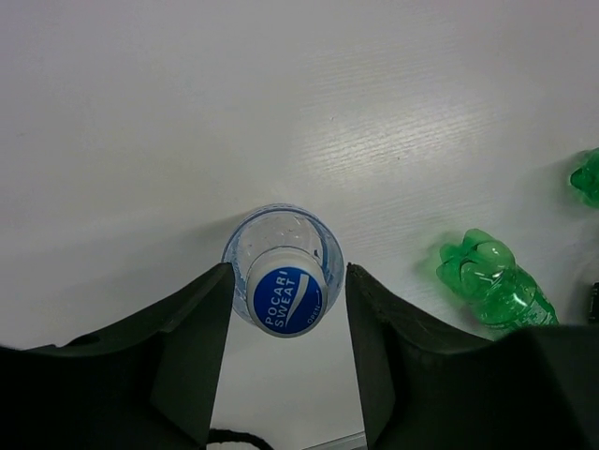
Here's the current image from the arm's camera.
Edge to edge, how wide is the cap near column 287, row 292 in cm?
2.7 centimetres
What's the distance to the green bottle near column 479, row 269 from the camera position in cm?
29.9 centimetres
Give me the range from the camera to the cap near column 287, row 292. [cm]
12.3 centimetres
